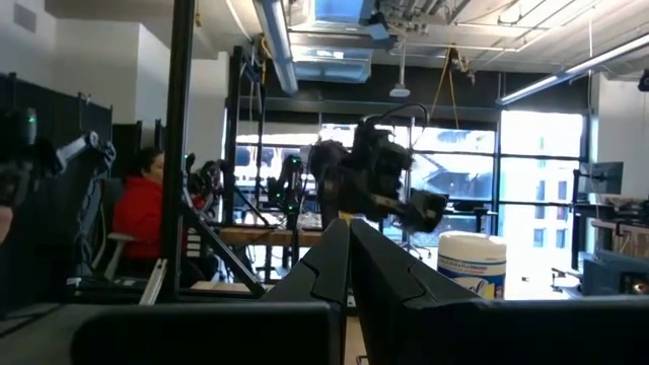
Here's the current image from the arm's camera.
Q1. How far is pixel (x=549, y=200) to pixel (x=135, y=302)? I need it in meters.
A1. About 4.963 meters apart.

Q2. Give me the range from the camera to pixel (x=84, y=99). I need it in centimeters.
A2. Depth: 311.6 centimeters.

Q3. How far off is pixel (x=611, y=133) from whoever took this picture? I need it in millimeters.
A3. It's about 4081 millimeters away.

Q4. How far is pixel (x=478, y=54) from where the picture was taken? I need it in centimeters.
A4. Estimated at 406.2 centimeters.

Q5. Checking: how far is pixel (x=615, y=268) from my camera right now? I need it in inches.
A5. Roughly 104.9 inches.

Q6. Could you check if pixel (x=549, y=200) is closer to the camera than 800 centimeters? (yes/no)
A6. yes

